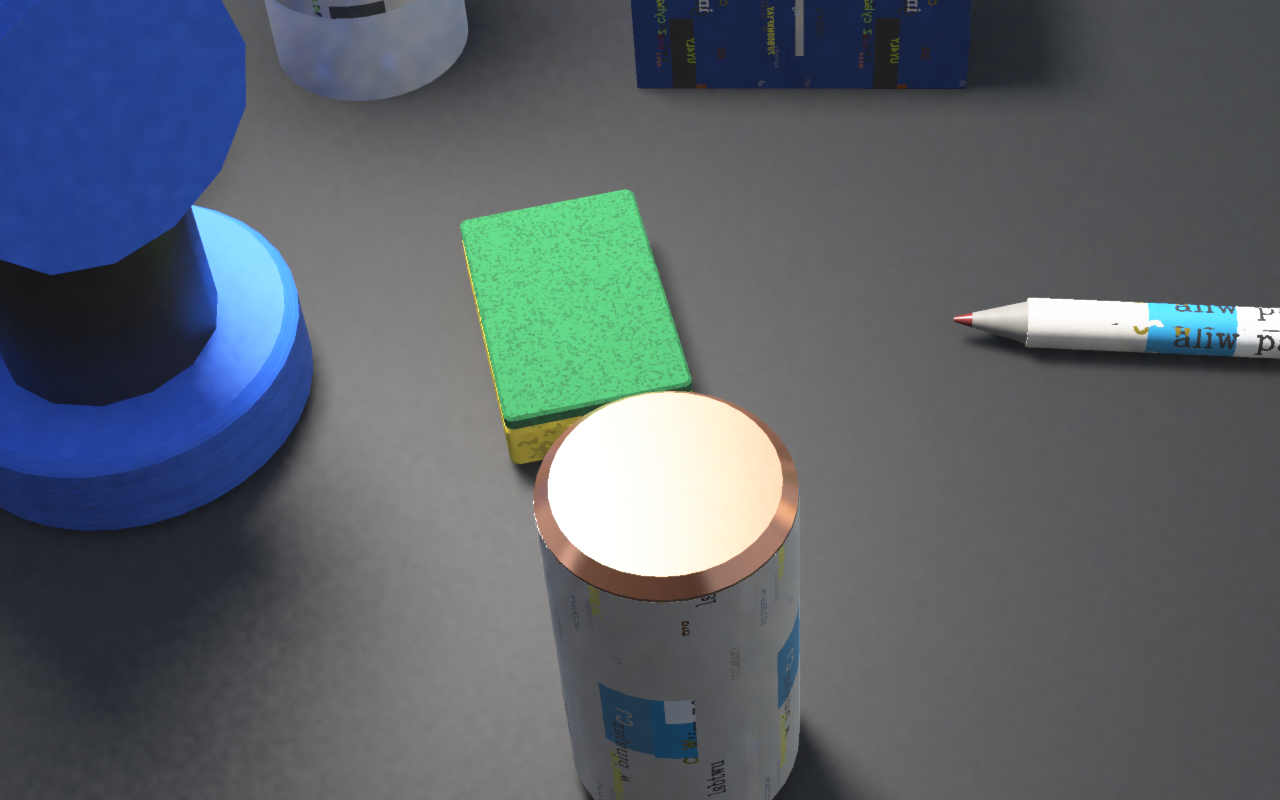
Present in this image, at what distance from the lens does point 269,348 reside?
670 millimetres

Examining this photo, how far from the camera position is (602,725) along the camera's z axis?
21.66 inches

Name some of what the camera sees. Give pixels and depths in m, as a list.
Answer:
- can [674,597]: 0.495 m

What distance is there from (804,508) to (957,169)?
166 mm

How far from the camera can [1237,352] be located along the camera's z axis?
2.240 ft

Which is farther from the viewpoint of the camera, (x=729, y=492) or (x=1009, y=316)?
(x=1009, y=316)

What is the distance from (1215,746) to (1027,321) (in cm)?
16.0

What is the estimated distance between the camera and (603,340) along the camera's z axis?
67.8 centimetres

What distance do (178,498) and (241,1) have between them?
267 millimetres

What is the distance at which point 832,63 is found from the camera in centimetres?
77.9

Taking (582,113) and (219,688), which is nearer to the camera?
(219,688)

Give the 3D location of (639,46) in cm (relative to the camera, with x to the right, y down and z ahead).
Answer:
(0.0, -13.2, 77.9)

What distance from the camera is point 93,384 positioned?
0.65 m

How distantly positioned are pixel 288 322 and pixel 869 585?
0.21 metres

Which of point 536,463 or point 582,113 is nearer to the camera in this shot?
point 536,463

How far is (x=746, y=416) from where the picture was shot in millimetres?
526

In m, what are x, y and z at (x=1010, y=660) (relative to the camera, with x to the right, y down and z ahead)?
(0.110, 0.077, 0.618)

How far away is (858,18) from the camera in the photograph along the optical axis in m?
0.76
